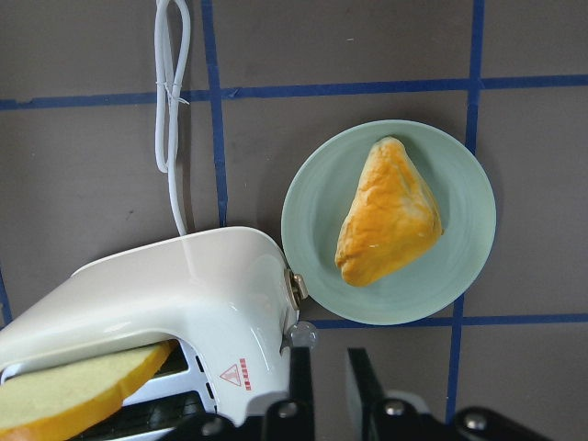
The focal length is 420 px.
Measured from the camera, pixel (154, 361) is 279 mm away.
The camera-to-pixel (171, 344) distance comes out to 300 mm.
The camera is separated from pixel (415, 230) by 369 mm.
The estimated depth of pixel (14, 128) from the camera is 409 mm.
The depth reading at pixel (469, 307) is 441 mm.
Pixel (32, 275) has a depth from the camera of 449 mm.
